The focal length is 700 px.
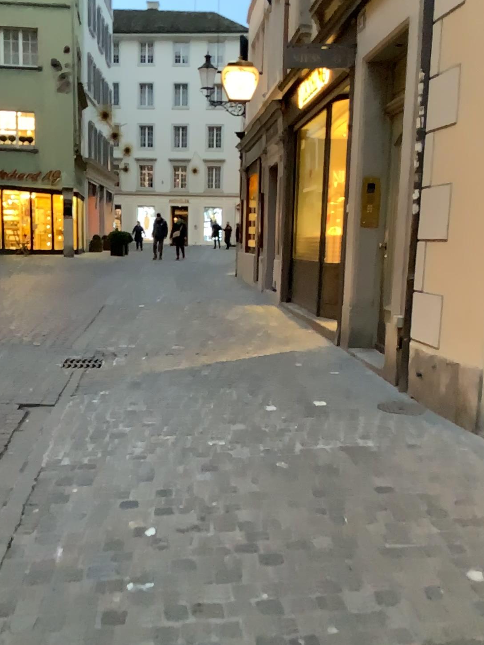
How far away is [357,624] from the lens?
2.23 metres

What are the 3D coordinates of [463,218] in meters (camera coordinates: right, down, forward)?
(1.41, -0.66, 4.50)

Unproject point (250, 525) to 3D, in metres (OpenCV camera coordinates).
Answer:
(0.04, 0.86, 2.99)

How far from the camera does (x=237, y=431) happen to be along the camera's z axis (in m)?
4.35

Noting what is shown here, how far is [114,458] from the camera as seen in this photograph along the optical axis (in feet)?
12.5

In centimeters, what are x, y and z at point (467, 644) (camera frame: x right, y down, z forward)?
(69, 98, 214)

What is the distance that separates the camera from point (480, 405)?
4.35m

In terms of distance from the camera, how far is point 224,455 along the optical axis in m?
3.91

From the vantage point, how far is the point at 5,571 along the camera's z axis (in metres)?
2.54

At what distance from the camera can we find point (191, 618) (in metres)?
2.26

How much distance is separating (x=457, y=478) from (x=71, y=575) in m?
1.99

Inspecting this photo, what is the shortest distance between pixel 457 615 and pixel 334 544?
605 millimetres

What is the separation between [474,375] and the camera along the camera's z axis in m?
4.37

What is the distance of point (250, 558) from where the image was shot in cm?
269

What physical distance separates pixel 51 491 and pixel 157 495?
51cm
